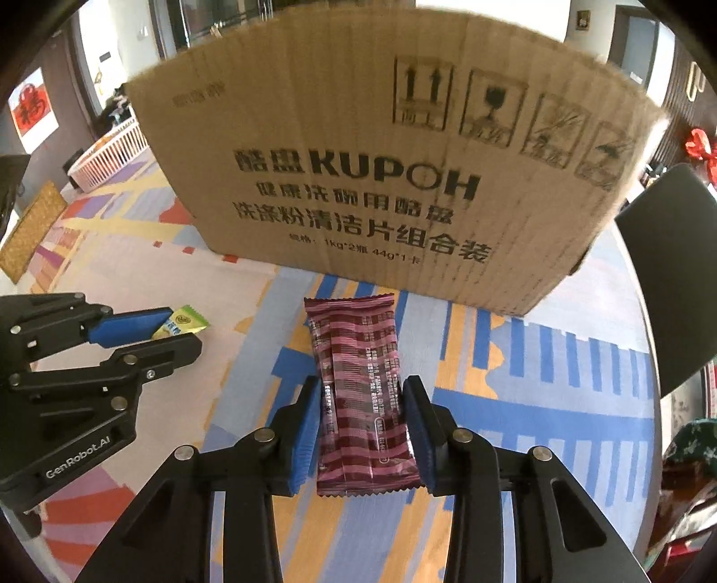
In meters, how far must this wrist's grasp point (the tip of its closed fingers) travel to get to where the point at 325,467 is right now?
0.044

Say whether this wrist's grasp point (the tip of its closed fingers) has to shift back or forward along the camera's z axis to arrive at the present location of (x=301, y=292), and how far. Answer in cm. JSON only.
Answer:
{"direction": "forward", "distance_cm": 4.2}

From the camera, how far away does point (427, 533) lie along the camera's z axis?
0.326 ft

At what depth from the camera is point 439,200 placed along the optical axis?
0.098 m

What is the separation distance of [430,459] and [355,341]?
6.5cm

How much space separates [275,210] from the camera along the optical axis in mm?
129

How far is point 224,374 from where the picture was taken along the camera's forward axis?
0.144 meters

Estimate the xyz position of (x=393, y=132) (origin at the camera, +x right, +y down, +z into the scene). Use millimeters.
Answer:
(10, -58, 78)

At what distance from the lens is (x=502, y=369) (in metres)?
0.142

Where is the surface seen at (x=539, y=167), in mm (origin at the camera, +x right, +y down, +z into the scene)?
(59, -47, 69)

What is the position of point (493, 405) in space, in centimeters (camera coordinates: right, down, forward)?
(7.1, 5.2, 13.2)

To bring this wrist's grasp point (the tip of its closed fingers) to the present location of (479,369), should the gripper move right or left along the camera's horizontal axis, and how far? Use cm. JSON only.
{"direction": "right", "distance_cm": 6.4}

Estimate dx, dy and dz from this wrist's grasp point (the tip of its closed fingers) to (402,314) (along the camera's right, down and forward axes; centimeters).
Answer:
(2.2, -3.3, 3.2)

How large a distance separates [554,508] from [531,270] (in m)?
0.105

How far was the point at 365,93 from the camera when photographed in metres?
0.066

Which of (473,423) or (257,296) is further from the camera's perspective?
(257,296)

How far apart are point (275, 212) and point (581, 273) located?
0.232m

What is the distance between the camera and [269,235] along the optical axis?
15.2 cm

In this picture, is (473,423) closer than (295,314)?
Yes

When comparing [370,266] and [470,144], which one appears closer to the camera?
[470,144]

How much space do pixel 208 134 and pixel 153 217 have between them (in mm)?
217

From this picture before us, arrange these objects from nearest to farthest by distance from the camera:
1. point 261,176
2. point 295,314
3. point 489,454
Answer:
1. point 489,454
2. point 261,176
3. point 295,314

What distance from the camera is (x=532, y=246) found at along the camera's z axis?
10.1 centimetres

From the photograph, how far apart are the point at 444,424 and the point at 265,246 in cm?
14.3

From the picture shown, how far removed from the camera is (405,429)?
106 millimetres

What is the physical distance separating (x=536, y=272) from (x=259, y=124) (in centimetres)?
13.8

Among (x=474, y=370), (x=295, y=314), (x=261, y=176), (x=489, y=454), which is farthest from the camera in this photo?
(x=295, y=314)
